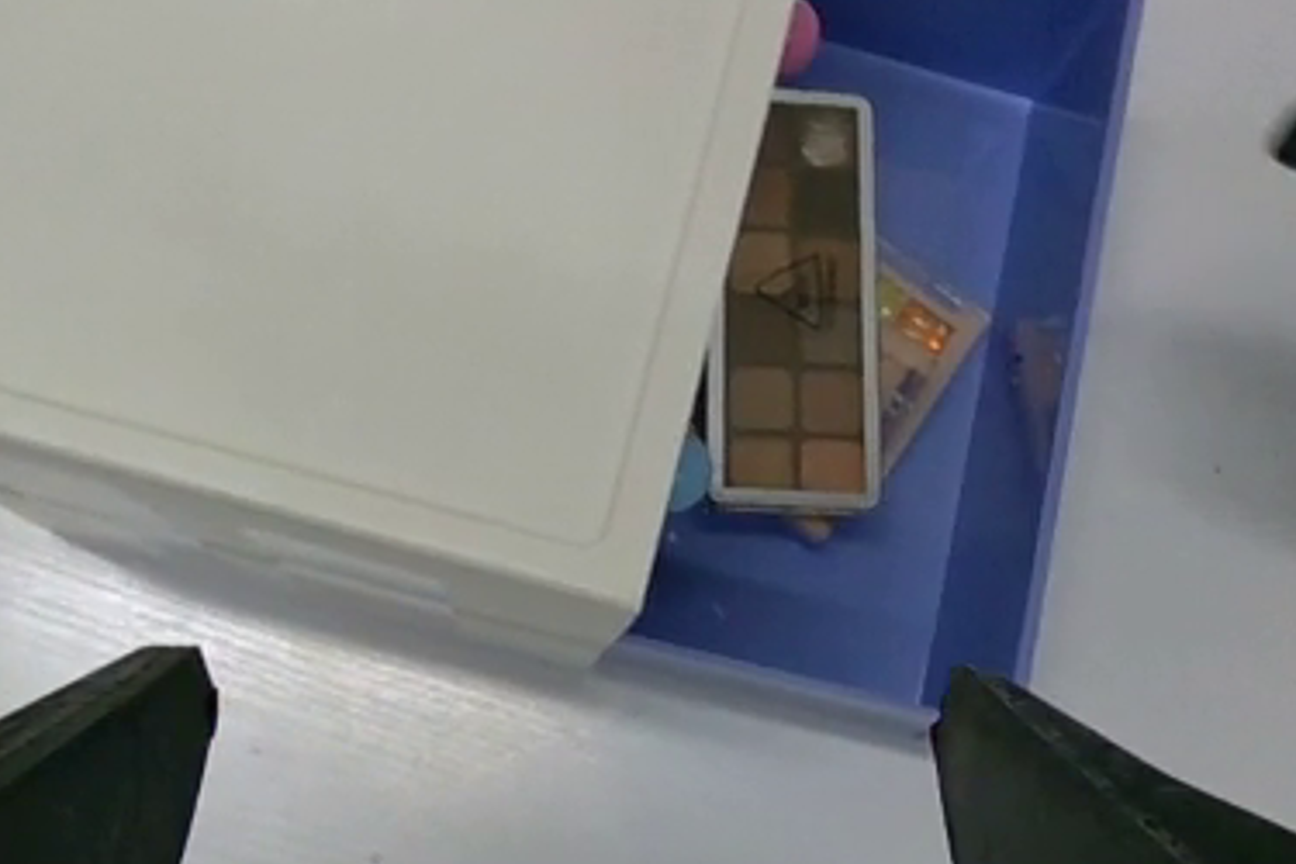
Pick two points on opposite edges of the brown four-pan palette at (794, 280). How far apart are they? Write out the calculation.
Physical span: about 12.7 cm
Opposite edges: (794, 95), (794, 509)
Span in the image = 509 - 95 = 414 px
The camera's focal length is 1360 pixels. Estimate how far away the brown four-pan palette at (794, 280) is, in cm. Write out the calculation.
Depth = focal length * physical span / span in the image = 1360 * 12.7 / 414 = 41.7 cm
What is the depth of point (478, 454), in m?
0.259
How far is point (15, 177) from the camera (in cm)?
26.1
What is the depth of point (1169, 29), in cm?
47.1
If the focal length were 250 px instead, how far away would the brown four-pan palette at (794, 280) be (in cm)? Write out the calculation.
Depth = focal length * physical span / span in the image = 250 * 12.7 / 414 = 7.7 cm
